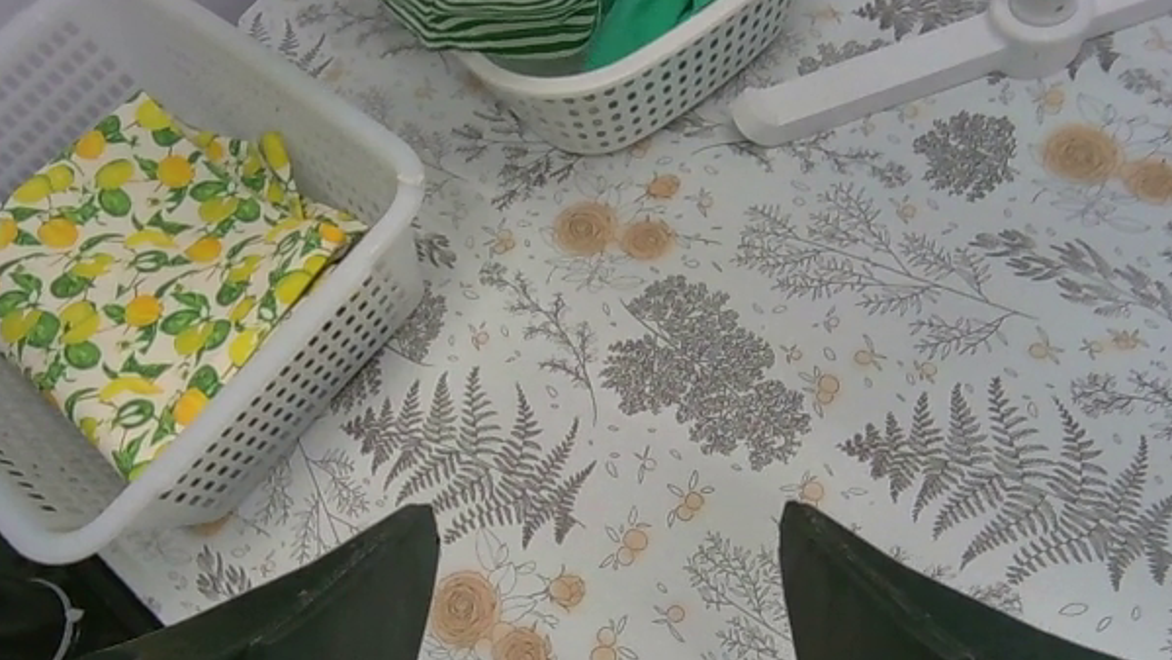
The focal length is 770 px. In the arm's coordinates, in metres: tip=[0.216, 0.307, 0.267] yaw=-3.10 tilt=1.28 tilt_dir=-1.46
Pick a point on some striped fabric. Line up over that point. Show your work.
Striped fabric: at (519, 0)
Going straight down, the gripper lands at: (713, 656)
Error right in the picture ≈ -0.069 m
Error up in the picture ≈ 0.291 m
Picture right, in the arm's axes = (cos(yaw), sin(yaw)) = (cos(-3.10), sin(-3.10)) = (-0.999, -0.042)
Picture up, in the arm's axes = (-sin(yaw), cos(yaw)) = (0.042, -0.999)
Move = error right × picture right + error up × picture up = -0.069 × (-0.999, -0.042) + 0.291 × (0.042, -0.999) = (0.081, -0.288) m
New position = tip + move = (0.216, 0.307) + (0.081, -0.288) = (0.297, 0.019) m
Distance to move = √(0.081² + (-0.288)²) = 0.299 m
Lined up before the move (within 0.02 m)? 0.299 ≥ 0.02, so no
